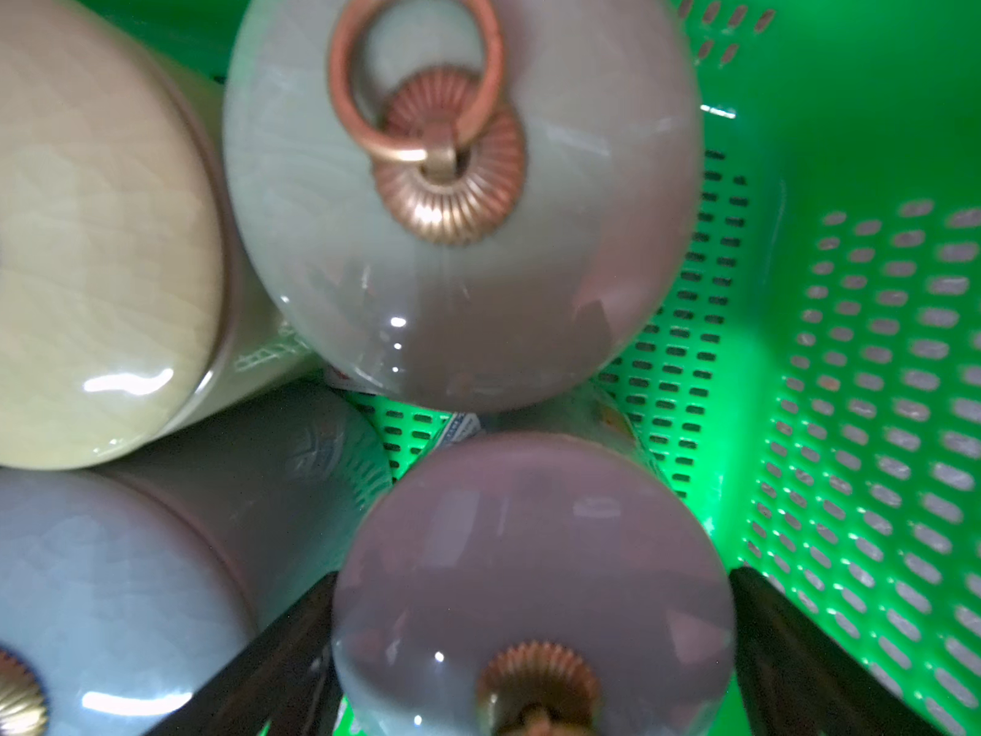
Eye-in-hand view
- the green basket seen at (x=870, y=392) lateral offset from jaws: 9.1 centimetres to the right
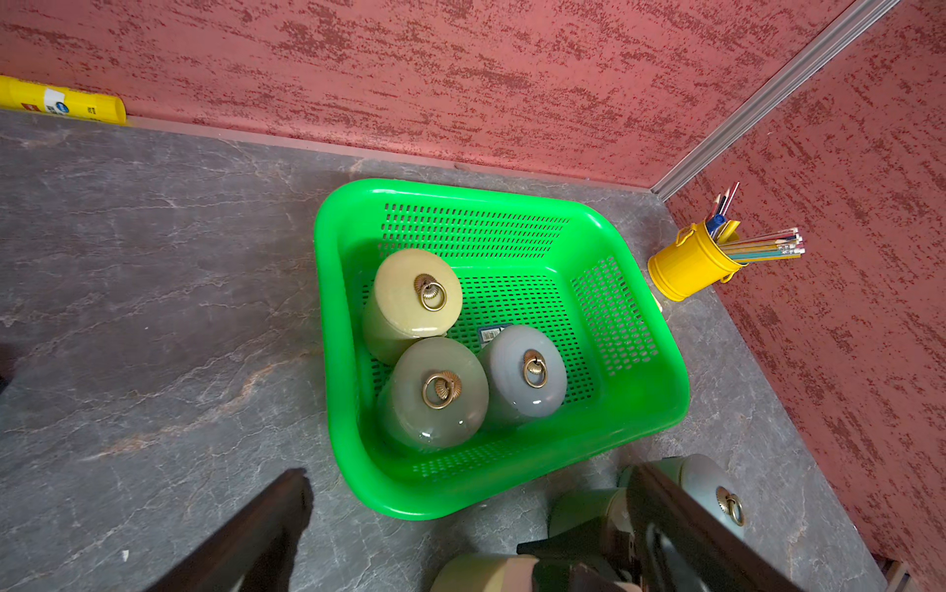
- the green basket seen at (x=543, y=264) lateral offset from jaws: 11.1 centimetres to the right
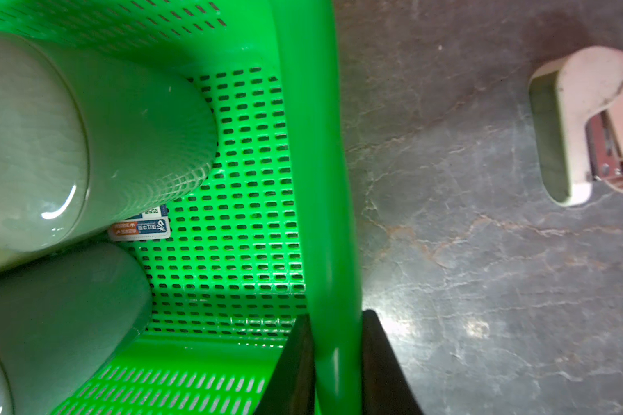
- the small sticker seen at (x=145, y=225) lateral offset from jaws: 13.4 centimetres to the left
